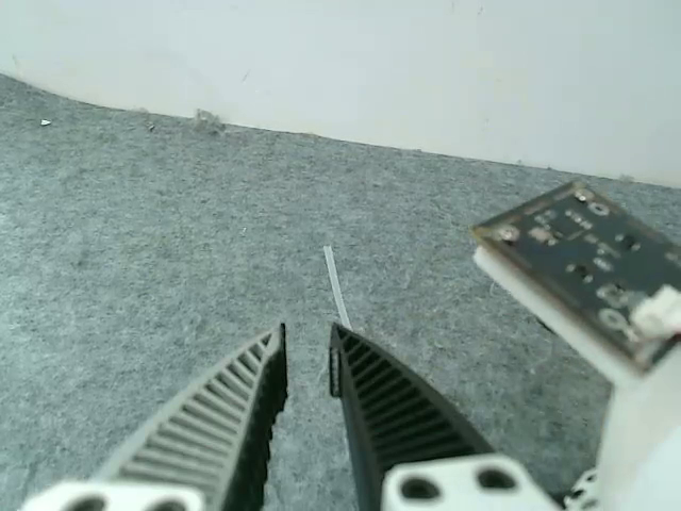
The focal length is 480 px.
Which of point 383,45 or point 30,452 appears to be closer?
point 30,452

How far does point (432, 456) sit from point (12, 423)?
0.230 meters

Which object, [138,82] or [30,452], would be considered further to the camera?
[138,82]

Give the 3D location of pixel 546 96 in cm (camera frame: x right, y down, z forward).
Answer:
(18.7, -14.6, 43.5)

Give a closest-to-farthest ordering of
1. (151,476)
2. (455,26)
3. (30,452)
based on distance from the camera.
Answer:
(151,476) < (30,452) < (455,26)

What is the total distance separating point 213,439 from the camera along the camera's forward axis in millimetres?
88

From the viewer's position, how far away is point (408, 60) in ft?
1.401

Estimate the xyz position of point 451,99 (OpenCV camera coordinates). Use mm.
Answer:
(105, -148, 448)

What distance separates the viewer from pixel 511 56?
414 millimetres

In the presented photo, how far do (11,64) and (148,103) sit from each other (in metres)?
0.159

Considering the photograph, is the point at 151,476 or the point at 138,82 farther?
the point at 138,82

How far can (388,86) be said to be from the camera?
44.6 cm

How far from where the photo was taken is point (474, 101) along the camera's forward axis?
44.7cm

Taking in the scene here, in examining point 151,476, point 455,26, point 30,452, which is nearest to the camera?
point 151,476

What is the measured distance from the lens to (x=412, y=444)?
0.080 meters

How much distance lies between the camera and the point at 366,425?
87 mm

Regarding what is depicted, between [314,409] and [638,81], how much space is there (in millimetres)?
395

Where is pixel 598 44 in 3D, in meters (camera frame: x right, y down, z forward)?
(0.214, -0.177, 0.397)

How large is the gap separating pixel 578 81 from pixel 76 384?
0.445m

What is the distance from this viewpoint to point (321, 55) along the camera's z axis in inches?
17.30

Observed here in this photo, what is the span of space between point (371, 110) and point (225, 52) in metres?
0.149

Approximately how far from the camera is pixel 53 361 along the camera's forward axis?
253mm

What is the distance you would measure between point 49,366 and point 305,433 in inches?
5.45
